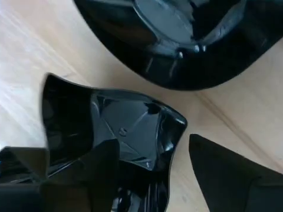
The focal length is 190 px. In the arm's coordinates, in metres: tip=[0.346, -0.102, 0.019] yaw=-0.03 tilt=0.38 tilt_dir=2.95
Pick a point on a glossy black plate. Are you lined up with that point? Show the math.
Glossy black plate: pixel (121, 132)
Spot straight below the gripper: (161, 128)
Gap right in the picture ≈ -0.027 m
Gap up in the picture ≈ -0.005 m
Picture right, in the arm's axes = (cos(yaw), sin(yaw)) = (cos(-0.03), sin(-0.03)) = (1.000, -0.030)
Picture up, in the arm's axes = (-sin(yaw), cos(yaw)) = (0.030, 1.000)
Move = gap right × picture right + gap up × picture up = -0.027 × (1.000, -0.030) + (-0.005) × (0.030, 1.000) = (-0.027, -0.004) m
New position = tip + move = (0.346, -0.102) + (-0.027, -0.004) = (0.319, -0.106) m
Distance to move = √((-0.027)² + (-0.004)²) = 0.027 m
Lined up (within 0.02 m)? 0.027 ≥ 0.02, so no
